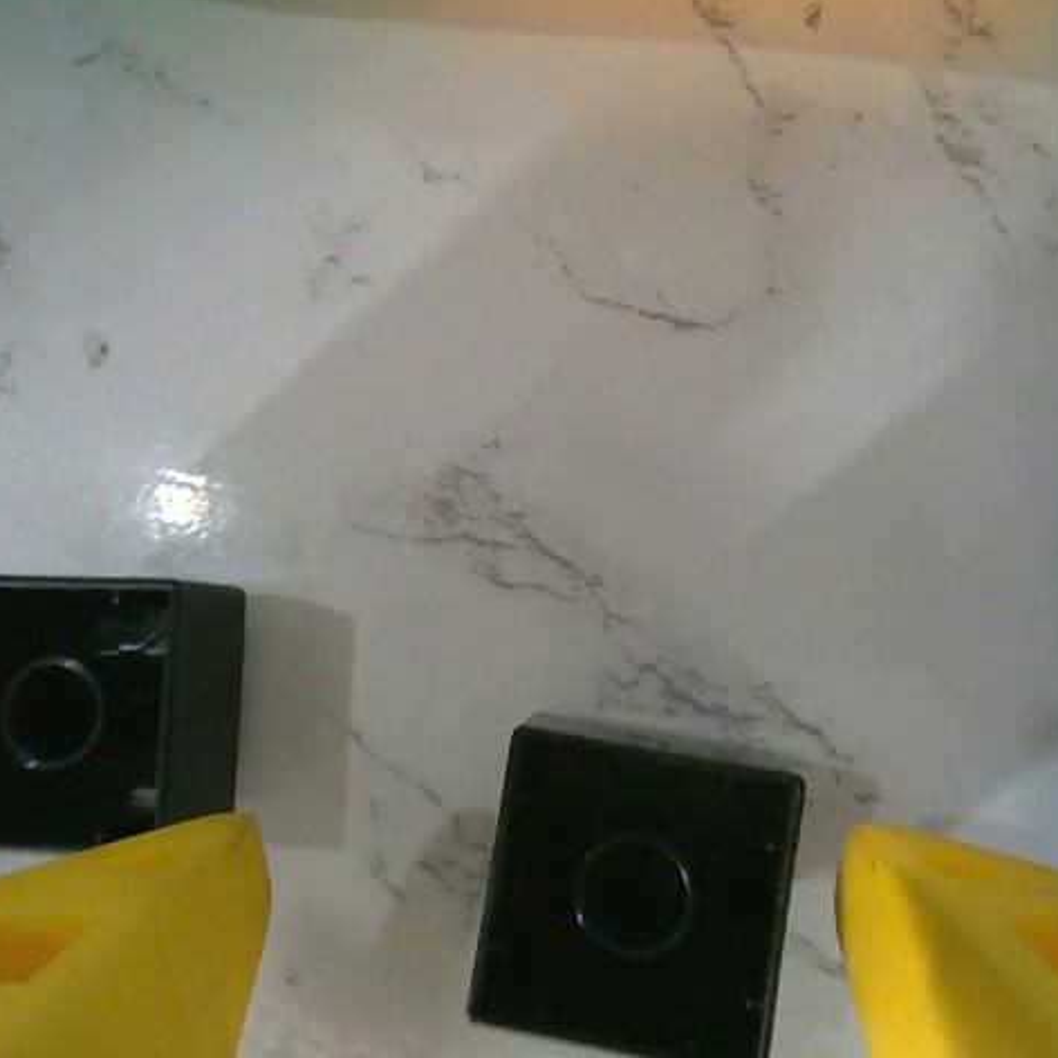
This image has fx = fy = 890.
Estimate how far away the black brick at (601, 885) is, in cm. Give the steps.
True size: about 3.1 cm
Endpoints: (492, 868), (786, 916)
Apparent size = sqrt((786 - 492)^2 + (916 - 868)^2) = 298 px
Distance from the camera = focal length * true size / apparent size = 890 * 3.1 / 298 = 9.3 cm
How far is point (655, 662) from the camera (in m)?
0.118
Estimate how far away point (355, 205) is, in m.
0.130
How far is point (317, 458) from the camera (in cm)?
12.6
